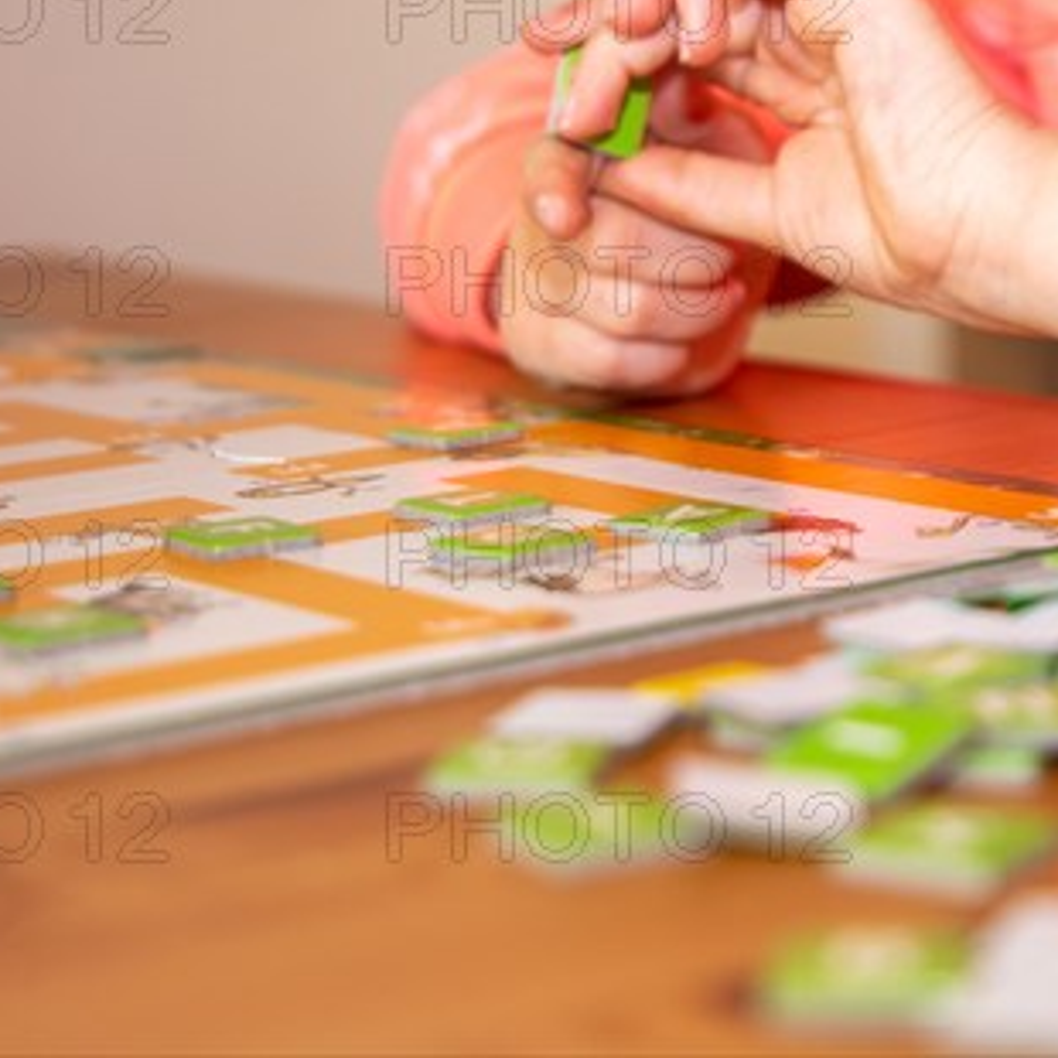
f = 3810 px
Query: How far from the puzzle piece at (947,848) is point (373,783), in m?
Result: 0.105 m.
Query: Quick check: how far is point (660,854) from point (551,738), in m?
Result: 0.041 m.
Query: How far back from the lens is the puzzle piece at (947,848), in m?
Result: 0.593 m.
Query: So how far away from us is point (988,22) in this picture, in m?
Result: 1.196 m.
